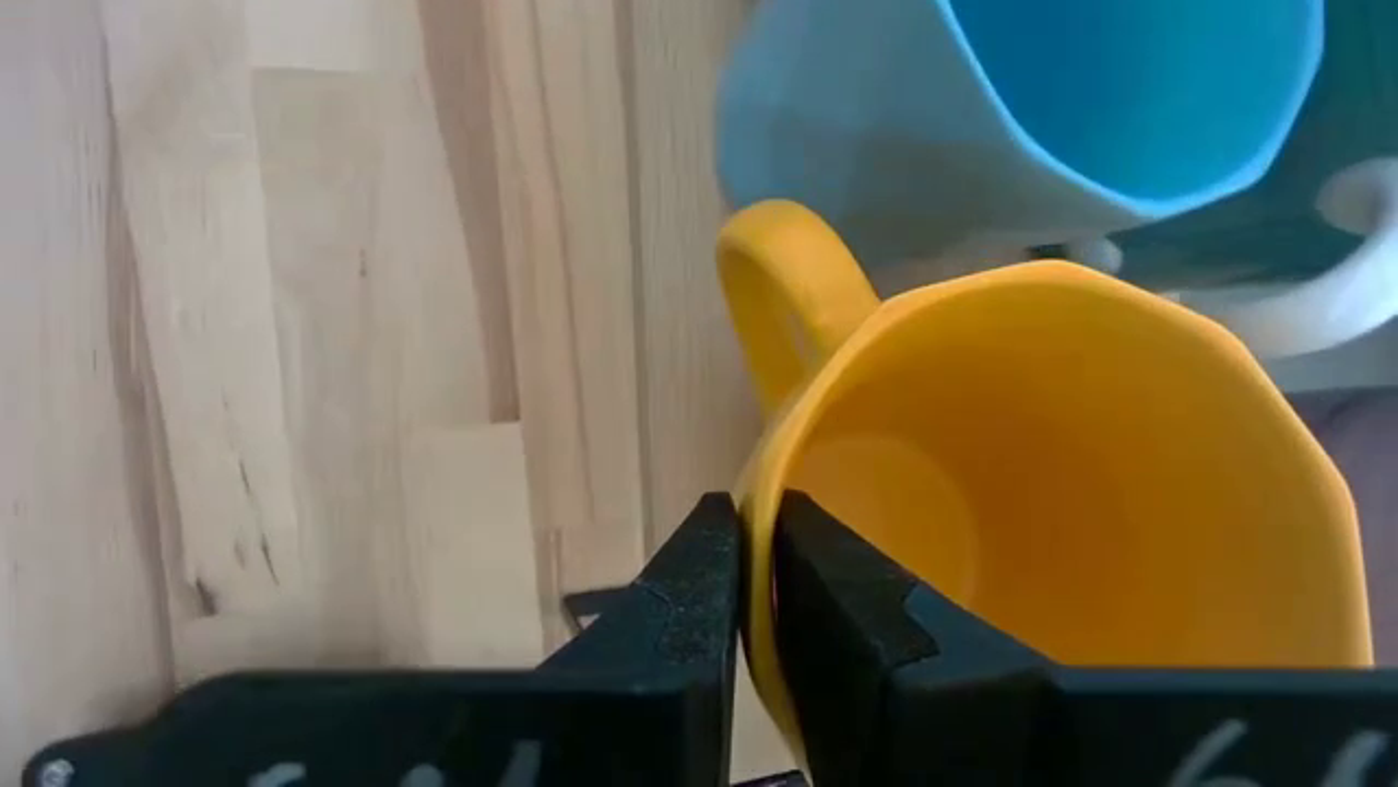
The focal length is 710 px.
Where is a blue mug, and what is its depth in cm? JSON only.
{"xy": [964, 121], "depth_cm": 11.6}
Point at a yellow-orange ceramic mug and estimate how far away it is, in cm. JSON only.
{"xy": [1032, 425], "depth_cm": 12.7}
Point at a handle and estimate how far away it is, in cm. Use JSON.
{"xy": [1322, 313], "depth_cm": 13.4}
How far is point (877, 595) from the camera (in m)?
0.072
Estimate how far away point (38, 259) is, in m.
0.255
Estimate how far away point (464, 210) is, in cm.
30.8
